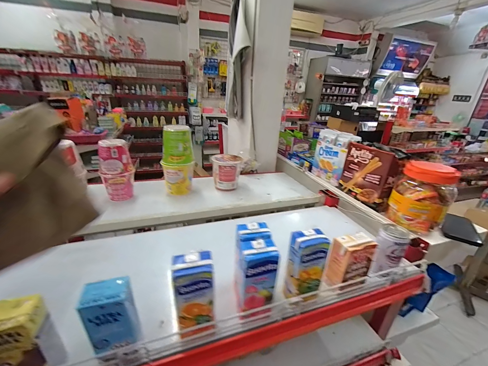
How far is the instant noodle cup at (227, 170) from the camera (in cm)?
80.2
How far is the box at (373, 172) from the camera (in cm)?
72.9
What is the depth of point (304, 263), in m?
0.349
